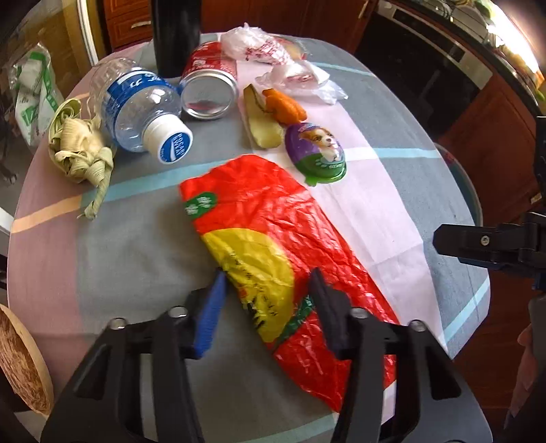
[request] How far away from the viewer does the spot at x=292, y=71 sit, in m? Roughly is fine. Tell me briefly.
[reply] Looking through the camera, the spot at x=292, y=71 is about 0.16 metres away.
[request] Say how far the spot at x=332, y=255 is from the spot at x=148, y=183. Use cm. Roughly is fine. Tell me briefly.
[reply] Between the spot at x=332, y=255 and the spot at x=148, y=183, the distance is 14 centimetres.
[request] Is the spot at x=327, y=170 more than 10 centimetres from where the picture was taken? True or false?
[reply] true
